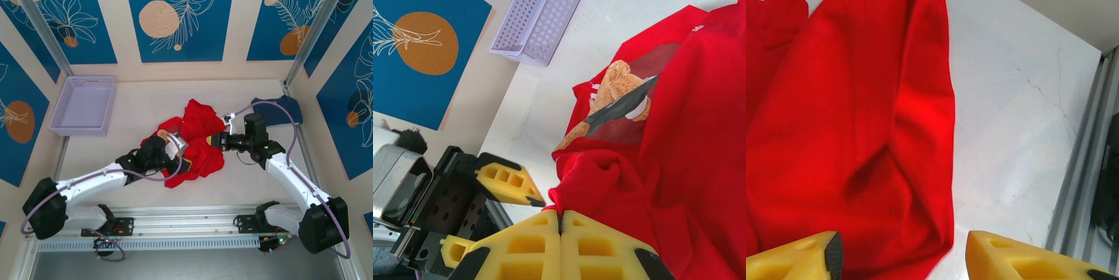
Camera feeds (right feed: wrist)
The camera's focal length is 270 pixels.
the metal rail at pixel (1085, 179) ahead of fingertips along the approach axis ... 20.8 centimeters
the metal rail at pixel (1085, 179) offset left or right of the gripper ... Right by 22.3 centimeters
